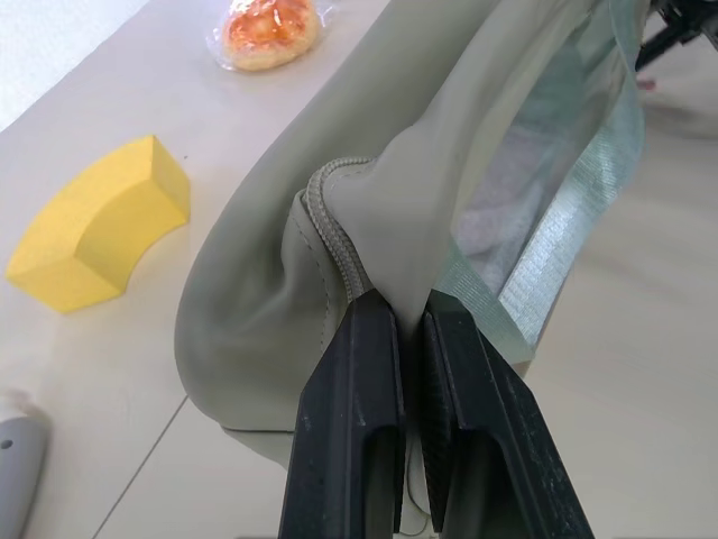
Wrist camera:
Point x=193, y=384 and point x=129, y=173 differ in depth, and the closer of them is point x=193, y=384.
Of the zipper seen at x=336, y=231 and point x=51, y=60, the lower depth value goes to the zipper seen at x=336, y=231.
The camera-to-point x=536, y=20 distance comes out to 116 millimeters.
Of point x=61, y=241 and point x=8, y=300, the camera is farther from point x=8, y=300.
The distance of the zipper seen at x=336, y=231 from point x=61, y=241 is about 260 millimeters.
